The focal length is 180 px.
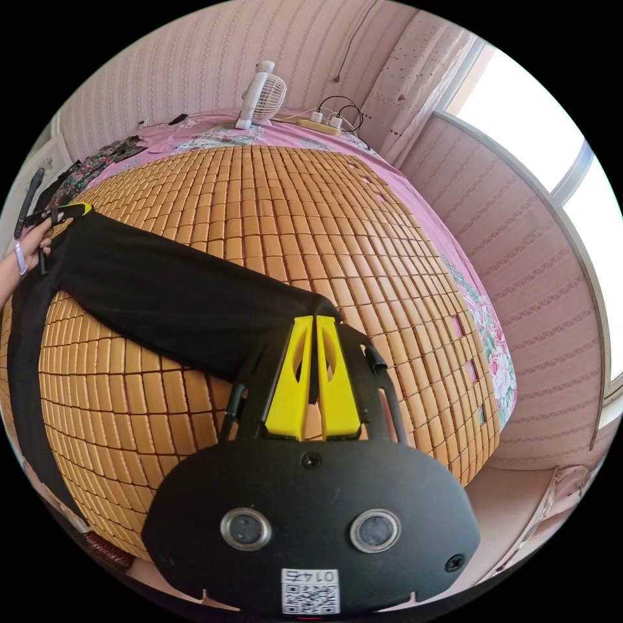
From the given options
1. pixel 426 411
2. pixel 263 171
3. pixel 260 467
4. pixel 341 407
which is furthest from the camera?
pixel 263 171

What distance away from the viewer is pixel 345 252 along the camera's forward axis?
22.7cm

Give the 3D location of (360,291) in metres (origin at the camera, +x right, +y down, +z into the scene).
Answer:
(0.058, -0.031, 0.207)

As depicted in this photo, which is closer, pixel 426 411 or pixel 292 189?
pixel 426 411

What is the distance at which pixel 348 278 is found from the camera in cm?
21.2

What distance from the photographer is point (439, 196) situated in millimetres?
745

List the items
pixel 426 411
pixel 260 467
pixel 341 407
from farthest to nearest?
1. pixel 426 411
2. pixel 341 407
3. pixel 260 467

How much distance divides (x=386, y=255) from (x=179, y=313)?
272 mm

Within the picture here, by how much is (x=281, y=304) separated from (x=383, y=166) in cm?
59.2

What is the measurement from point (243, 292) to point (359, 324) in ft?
0.406

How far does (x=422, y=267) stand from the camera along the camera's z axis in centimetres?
25.9

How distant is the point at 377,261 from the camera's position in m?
0.235

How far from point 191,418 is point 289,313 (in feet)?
0.425

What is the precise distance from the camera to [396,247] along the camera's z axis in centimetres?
26.1

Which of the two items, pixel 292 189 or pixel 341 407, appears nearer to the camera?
pixel 341 407

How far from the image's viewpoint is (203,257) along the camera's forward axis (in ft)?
0.560

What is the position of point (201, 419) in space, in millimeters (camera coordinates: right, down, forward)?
(-91, 84, 119)

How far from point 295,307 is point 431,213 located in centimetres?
47.1

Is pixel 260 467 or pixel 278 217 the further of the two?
pixel 278 217

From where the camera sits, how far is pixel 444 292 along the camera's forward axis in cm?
24.9

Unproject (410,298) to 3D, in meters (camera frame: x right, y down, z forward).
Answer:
(0.133, -0.025, 0.222)

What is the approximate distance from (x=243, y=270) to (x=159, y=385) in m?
0.136

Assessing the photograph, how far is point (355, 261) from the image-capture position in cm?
22.5
